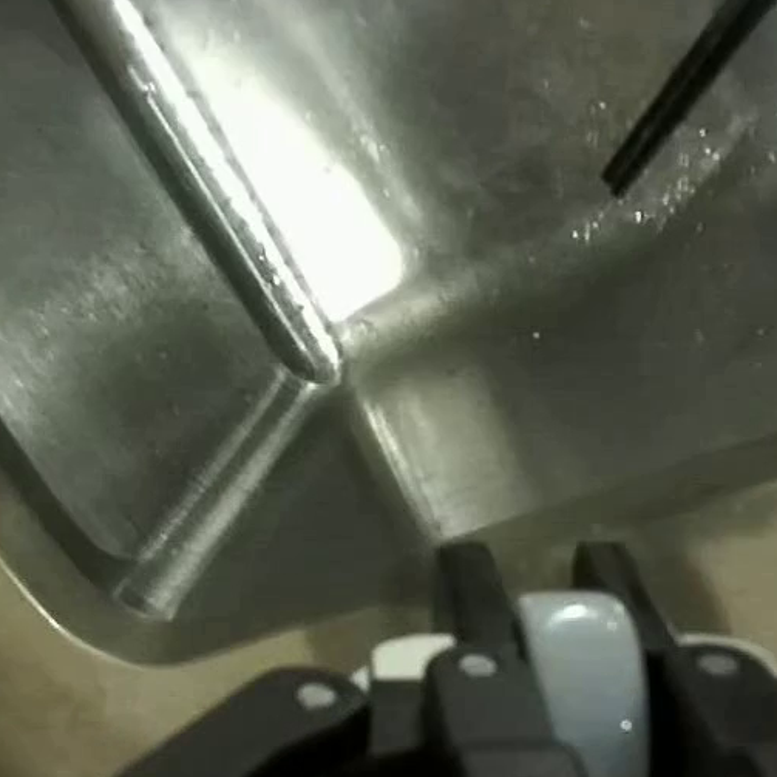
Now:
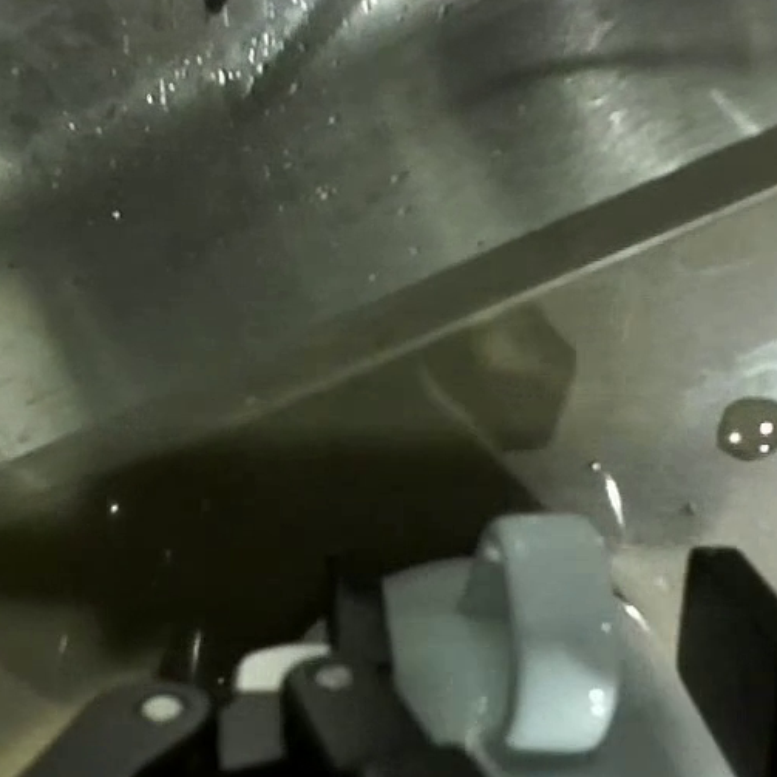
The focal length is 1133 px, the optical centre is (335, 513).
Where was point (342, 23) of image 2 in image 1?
[750, 171]
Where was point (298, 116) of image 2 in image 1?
[704, 250]
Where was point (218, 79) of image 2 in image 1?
[635, 218]
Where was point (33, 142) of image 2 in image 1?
[477, 268]
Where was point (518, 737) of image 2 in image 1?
out of view
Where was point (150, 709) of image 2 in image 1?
on the gripper
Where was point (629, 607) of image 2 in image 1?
out of view
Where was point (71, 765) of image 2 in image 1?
on the gripper
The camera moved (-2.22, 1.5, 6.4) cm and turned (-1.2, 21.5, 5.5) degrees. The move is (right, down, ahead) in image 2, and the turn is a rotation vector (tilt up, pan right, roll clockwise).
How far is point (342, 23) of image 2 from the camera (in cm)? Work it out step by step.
Match in image 1: (750, 171)
Lens distortion: small
Without the rotation = (750, 171) rotated by (1.2, -21.5, -5.5) degrees = (276, 148)
Shift in y = 148 - 23 = 125 px
Pixels from centre = 148 - 513 = -365 px
Depth = (focal length * move down - pixels from centre * move ahead) / shift = (1133 * 1.5 - (-365) * 6.4) / 125 = (1699.5 - (-2336)) / 125 = 4035.5 / 125 = 32.3 cm
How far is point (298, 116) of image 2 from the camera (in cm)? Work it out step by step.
Match in image 1: (704, 250)
Lens distortion: small
Without the rotation = (704, 250) rotated by (1.2, -21.5, -5.5) degrees = (241, 224)
Shift in y = 224 - 116 = 108 px
Pixels from centre = 224 - 513 = -289 px
Depth = (focal length * move down - pixels from centre * move ahead) / shift = (1133 * 1.5 - (-289) * 6.4) / 108 = (1699.5 - (-1849.6)) / 108 = 3549.1 / 108 = 32.9 cm
